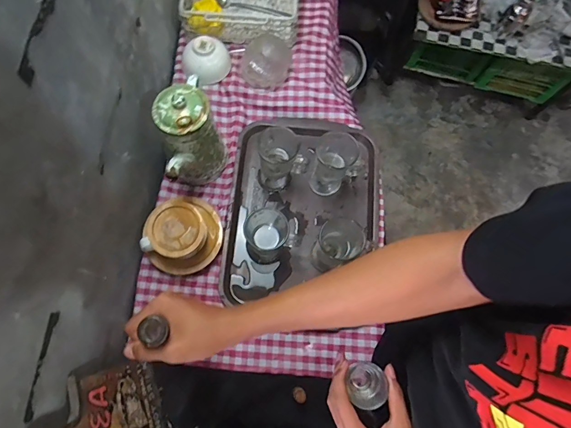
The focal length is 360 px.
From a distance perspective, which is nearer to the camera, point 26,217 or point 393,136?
point 26,217

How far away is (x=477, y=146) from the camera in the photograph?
1735 mm

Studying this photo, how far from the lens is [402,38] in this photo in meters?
1.449

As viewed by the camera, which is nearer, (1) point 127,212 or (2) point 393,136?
(1) point 127,212

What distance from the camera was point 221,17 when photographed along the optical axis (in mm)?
753

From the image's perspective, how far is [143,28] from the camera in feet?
2.091

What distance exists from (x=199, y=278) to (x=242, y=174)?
0.239m

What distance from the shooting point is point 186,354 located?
37.0 centimetres

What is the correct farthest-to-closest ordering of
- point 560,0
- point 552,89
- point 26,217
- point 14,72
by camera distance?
point 552,89, point 560,0, point 26,217, point 14,72

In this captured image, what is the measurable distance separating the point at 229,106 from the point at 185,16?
8.32 inches

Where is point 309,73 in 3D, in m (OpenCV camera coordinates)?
(0.052, -0.317, 0.826)

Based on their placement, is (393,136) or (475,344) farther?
(393,136)

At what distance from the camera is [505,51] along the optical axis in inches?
53.20

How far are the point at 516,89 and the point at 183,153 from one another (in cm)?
160.3

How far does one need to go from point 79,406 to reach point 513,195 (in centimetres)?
179.1

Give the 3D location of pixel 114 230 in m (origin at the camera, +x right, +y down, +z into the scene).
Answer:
(-0.295, 0.029, 0.595)

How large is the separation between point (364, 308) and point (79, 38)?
18.37 inches

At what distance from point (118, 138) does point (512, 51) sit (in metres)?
1.398

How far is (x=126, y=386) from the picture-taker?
56.8cm

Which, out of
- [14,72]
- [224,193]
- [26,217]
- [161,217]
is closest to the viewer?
[14,72]

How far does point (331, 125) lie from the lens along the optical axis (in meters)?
0.813

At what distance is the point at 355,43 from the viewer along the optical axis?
56.41 inches

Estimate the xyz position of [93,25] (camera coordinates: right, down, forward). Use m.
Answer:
(-0.259, -0.254, 0.466)
